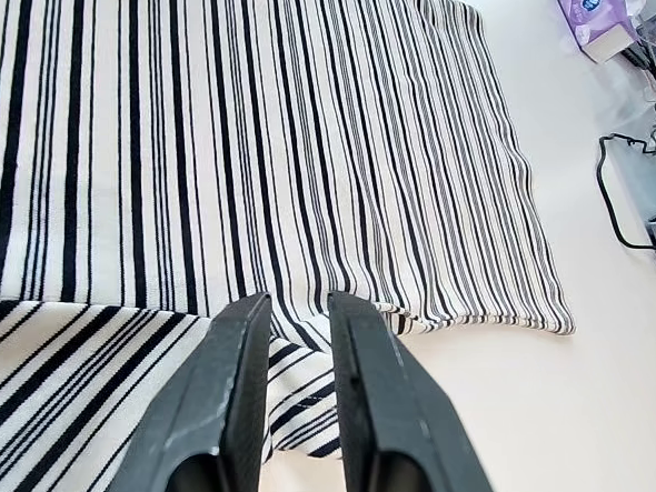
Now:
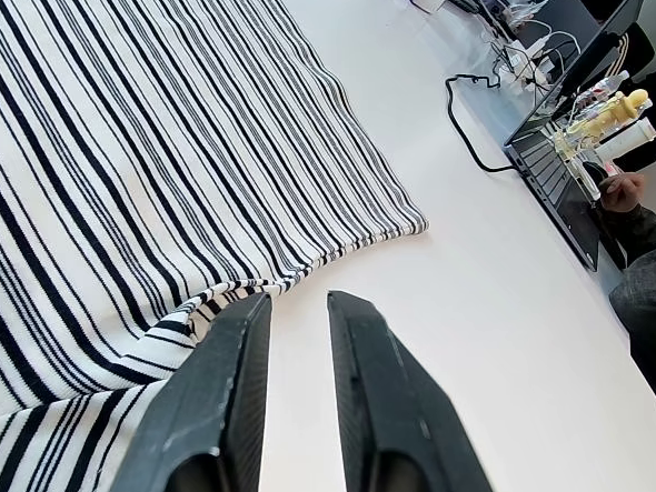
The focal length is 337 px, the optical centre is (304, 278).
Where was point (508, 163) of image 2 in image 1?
[649, 242]
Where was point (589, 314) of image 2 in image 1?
out of view
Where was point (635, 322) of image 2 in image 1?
out of view
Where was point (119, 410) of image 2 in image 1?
hidden
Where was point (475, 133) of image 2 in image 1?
[620, 201]
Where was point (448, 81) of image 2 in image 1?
[603, 139]
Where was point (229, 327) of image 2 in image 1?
on the gripper
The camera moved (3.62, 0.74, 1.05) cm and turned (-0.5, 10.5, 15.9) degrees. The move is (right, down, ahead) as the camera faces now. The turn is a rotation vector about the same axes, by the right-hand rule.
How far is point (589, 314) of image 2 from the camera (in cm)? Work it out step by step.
Match in image 1: out of view, so can't triangulate
Depth by eye ≈ 44.8 cm
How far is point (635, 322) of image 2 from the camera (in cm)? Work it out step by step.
Match in image 1: out of view, so can't triangulate
Depth by eye ≈ 52.3 cm
